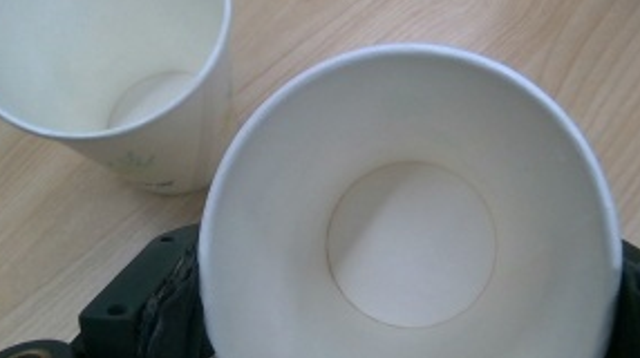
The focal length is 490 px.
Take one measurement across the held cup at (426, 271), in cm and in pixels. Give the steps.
True span ≈ 7.0 cm
Edge pixels: (202, 271), (618, 271)
Apparent span = 618 − 202 = 416 px
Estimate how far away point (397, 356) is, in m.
0.11
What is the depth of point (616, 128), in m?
0.21
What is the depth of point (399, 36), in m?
0.22
